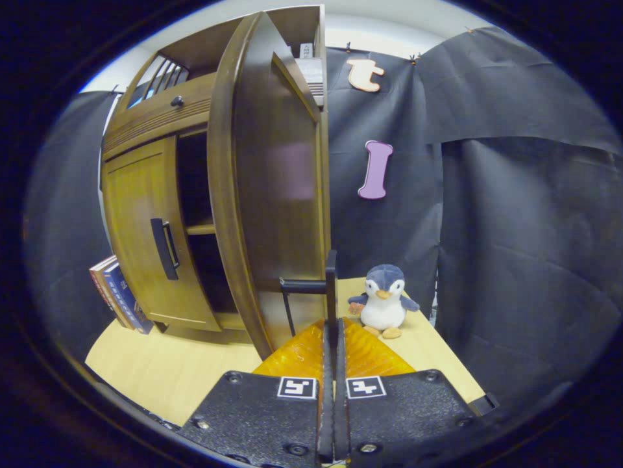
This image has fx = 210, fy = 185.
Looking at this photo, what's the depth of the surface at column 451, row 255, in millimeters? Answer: approx. 808mm
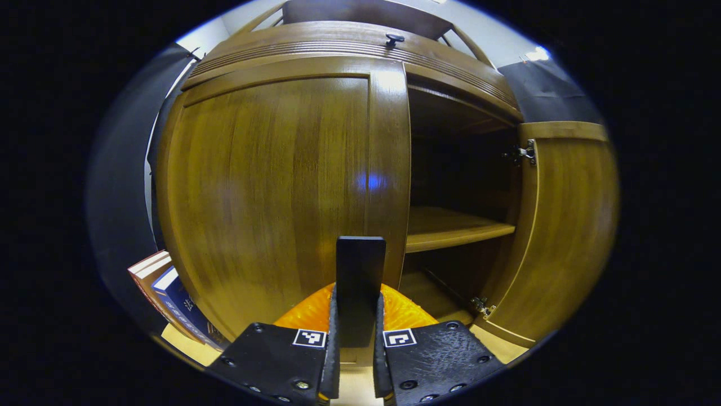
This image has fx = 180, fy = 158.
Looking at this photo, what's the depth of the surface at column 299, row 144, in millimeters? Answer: approx. 128mm
